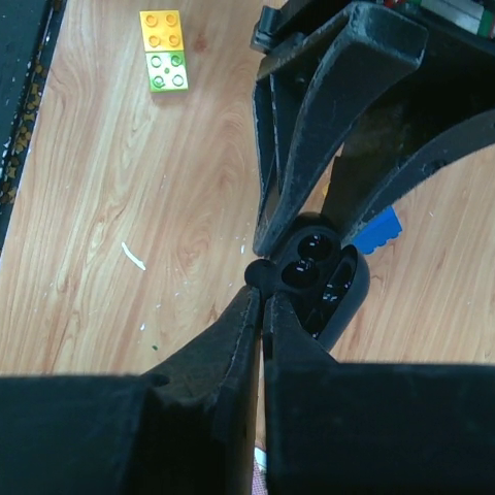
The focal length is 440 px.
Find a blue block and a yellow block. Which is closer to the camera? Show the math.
Blue block: pixel (381, 231), depth ~ 45.7 cm
Yellow block: pixel (159, 21), depth ~ 36.2 cm
Depths: 36.2 < 45.7
Answer: yellow block
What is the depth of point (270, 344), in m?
0.10
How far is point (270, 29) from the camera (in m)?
0.18
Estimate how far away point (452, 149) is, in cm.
15.5
